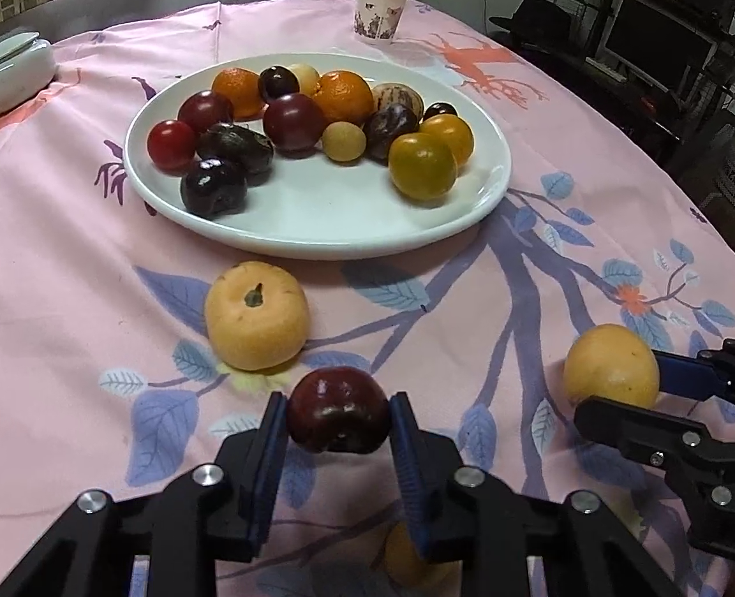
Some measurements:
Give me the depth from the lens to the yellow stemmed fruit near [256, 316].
Somewhere near 14.6 cm.
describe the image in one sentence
A black gripper holds a shiny dark red fruit above a pink patterned tablecloth, with a white plate of mixed fruit behind it and a second gripper holding a yellow fruit at the right.
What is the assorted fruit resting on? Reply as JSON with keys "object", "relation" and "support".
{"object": "assorted fruit", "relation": "on", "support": "white plate"}
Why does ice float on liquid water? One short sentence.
Ice is less dense than liquid water.
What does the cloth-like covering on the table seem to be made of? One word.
Fabric
